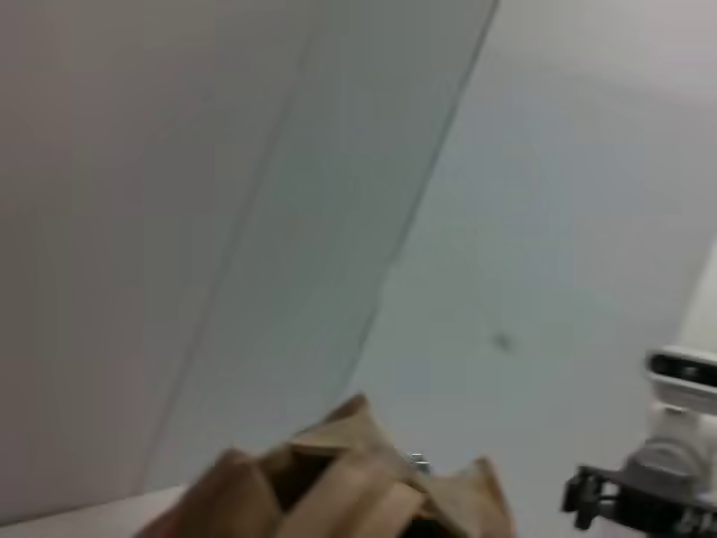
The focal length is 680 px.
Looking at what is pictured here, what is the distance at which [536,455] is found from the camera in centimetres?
101.9

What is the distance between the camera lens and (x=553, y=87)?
1.032 meters

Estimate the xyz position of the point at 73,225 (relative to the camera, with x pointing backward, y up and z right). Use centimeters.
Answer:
(-49.6, 3.3, -20.0)

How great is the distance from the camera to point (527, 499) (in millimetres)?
1018

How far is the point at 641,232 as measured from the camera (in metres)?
0.988

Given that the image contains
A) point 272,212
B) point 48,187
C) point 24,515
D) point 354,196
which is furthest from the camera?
point 354,196

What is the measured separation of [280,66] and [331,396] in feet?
1.834

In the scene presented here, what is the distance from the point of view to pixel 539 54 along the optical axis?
1.044 m

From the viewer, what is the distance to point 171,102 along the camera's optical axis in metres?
0.531

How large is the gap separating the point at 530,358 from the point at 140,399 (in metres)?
0.609

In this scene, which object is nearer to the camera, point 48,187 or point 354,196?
point 48,187

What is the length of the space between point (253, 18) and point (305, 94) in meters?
0.119

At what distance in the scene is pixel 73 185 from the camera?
48.1 centimetres

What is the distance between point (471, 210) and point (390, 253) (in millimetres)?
147

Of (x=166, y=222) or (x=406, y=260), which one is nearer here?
(x=166, y=222)

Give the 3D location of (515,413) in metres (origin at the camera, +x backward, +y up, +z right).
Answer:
(-1.038, -0.214, 0.249)

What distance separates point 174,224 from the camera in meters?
0.590

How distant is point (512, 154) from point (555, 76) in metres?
0.128

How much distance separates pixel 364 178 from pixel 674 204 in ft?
1.490

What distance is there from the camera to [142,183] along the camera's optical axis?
21.18 inches

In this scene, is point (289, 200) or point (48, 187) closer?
point (48, 187)

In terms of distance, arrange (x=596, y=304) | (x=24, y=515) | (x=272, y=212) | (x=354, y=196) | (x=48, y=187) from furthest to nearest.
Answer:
(x=596, y=304), (x=354, y=196), (x=272, y=212), (x=24, y=515), (x=48, y=187)

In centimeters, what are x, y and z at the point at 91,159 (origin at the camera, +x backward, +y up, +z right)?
(-48.5, 7.9, -18.3)
